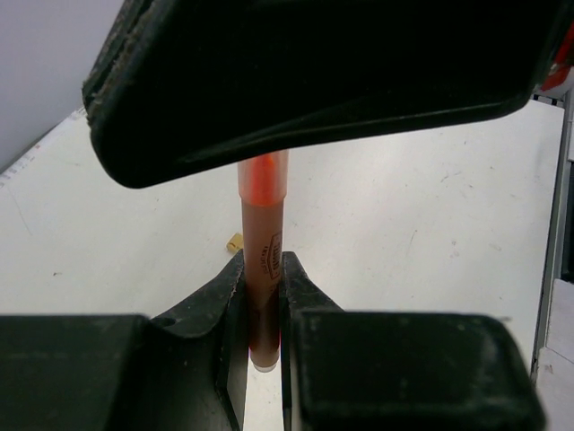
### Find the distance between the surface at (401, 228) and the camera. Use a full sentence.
The camera depth at the surface at (401, 228) is 0.458 m.

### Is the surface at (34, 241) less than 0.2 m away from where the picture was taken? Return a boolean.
false

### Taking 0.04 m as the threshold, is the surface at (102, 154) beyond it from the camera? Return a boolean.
true

